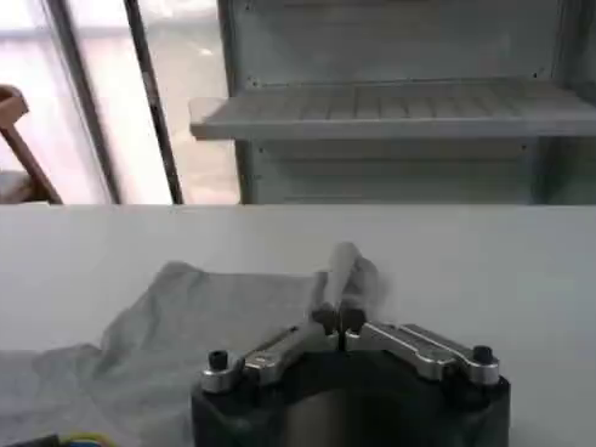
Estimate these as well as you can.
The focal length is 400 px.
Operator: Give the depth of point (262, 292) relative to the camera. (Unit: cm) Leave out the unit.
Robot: 25.1
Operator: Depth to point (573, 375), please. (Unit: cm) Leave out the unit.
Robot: 17.5
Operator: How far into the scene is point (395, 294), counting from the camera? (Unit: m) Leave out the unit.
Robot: 0.239
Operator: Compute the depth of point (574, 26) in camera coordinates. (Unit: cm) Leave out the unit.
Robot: 96.9
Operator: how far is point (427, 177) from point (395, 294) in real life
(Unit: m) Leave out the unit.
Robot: 1.056
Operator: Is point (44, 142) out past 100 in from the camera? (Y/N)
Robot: N.
